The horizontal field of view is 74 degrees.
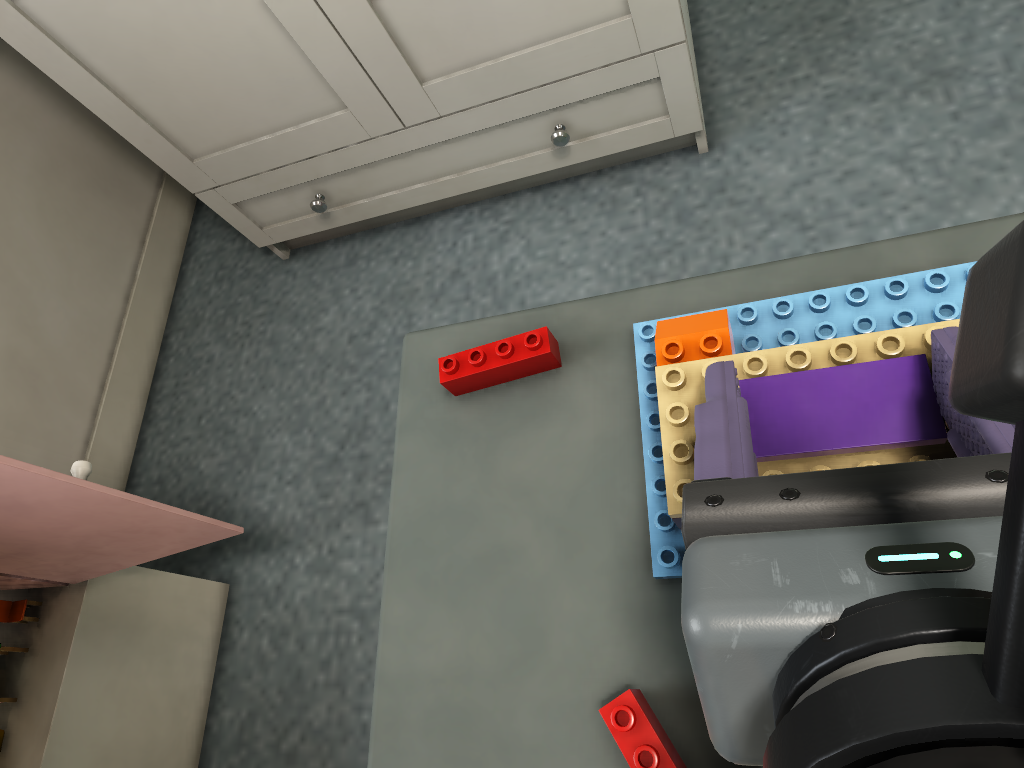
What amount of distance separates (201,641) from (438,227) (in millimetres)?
943

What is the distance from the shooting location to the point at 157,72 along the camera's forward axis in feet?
3.739

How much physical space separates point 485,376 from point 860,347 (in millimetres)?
181

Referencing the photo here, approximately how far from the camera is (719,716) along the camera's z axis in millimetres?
151

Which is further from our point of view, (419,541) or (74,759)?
(74,759)

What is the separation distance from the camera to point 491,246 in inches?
56.04

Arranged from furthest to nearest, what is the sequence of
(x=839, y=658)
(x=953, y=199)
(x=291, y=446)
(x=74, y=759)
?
(x=291, y=446)
(x=953, y=199)
(x=74, y=759)
(x=839, y=658)

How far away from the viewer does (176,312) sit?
1.726 meters

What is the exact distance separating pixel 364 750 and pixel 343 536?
14.22 inches

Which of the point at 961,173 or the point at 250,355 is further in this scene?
the point at 250,355

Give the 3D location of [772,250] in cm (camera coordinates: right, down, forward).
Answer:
(45.0, -23.0, 118.3)

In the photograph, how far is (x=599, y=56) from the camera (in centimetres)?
109.5

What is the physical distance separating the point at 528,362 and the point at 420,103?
96.7 cm

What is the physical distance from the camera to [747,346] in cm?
32.5

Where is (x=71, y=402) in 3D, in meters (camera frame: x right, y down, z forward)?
(-0.944, 0.040, 1.467)

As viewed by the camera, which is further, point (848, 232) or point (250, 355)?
point (250, 355)

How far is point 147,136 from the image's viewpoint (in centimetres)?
126.1

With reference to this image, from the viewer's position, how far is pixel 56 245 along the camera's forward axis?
1488mm

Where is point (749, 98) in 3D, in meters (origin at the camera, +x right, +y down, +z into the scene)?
(0.460, -0.553, 1.326)

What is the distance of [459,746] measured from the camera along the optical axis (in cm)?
31.0

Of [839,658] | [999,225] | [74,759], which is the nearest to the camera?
[839,658]

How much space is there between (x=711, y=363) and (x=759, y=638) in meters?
0.155

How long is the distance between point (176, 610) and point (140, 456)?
50.1 centimetres
